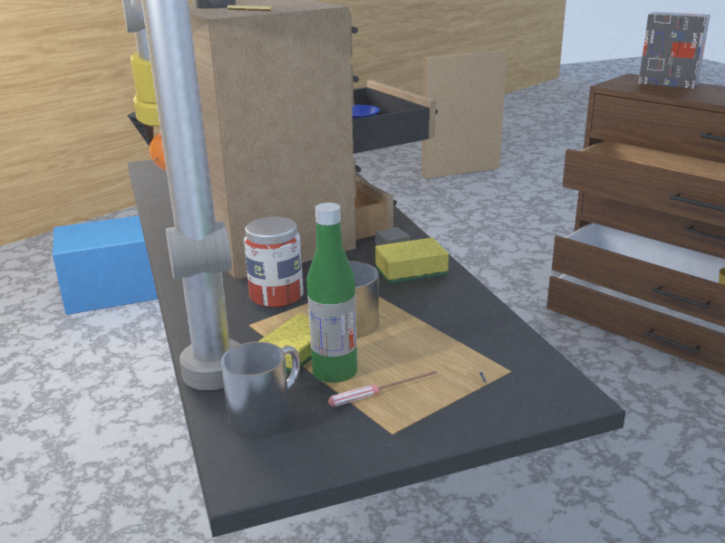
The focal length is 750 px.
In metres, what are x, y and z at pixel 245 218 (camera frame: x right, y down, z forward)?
(-0.190, -0.086, 1.210)

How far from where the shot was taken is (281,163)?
1206 millimetres

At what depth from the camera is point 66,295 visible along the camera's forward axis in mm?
2415

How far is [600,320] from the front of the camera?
225.0 centimetres

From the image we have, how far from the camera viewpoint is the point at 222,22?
1073 millimetres

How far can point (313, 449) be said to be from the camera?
848 millimetres

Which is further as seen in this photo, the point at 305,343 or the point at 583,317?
the point at 583,317

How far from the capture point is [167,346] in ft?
7.403

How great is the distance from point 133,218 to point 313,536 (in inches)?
57.29

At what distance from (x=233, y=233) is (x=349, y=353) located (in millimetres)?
361

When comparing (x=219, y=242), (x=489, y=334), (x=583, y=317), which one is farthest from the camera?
(x=583, y=317)

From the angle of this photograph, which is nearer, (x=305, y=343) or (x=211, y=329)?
(x=211, y=329)

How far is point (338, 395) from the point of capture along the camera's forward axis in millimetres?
916

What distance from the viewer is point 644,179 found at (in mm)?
2026

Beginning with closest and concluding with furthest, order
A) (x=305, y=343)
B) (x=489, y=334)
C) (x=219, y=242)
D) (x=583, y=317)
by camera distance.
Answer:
(x=219, y=242), (x=305, y=343), (x=489, y=334), (x=583, y=317)

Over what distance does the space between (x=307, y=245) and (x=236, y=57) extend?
343 mm

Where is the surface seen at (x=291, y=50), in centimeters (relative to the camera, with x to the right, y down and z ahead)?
(-10.9, -34.0, 114.4)

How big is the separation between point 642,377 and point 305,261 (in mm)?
1190

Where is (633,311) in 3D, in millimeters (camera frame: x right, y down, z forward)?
(784, 117, 2161)

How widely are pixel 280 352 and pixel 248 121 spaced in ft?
1.423

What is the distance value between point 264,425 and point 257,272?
1.053ft

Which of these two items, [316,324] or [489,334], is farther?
[489,334]

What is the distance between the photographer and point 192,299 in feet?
3.001
